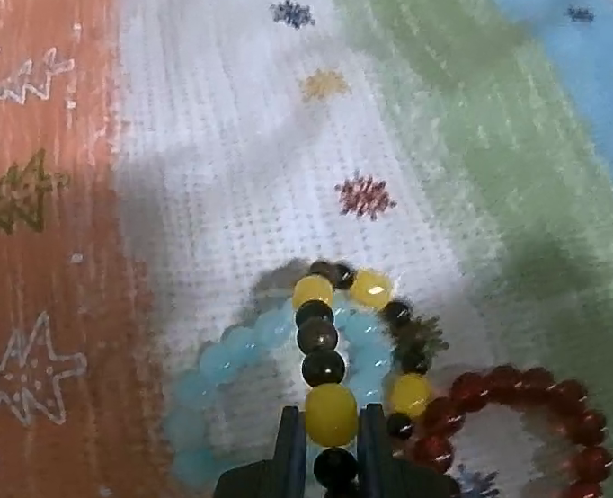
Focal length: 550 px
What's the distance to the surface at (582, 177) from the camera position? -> 0.235 meters
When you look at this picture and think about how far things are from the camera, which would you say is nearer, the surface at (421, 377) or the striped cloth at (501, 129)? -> The surface at (421, 377)
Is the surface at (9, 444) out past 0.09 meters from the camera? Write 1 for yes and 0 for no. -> 1
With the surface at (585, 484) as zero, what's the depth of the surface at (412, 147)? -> 0.070 meters
